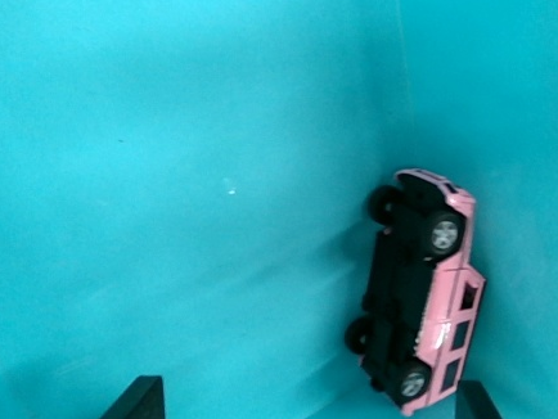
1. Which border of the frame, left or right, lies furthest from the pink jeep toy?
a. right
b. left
b. left
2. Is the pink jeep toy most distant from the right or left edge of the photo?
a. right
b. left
b. left
